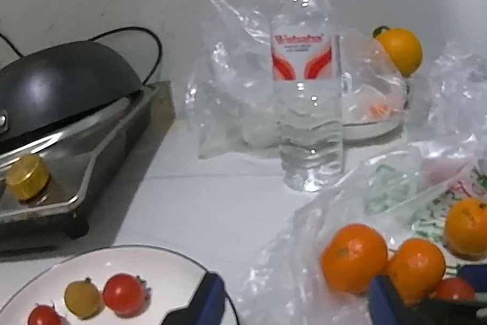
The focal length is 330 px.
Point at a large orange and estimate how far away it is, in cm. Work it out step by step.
Location: (354, 256)
Edges: (329, 286), (377, 232)
Size in the image = sqrt((377 - 329)**2 + (286 - 232)**2) = 72 px
True size ~ 4.4 cm
Depth = focal length * true size / size in the image = 330 * 4.4 / 72 = 20.2 cm
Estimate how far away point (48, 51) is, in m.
0.328
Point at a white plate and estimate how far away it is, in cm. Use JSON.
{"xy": [171, 275], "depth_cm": 19.7}
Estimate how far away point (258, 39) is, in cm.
30.8
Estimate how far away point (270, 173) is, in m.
0.370
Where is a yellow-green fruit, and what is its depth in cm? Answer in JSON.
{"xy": [81, 295], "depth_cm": 17.6}
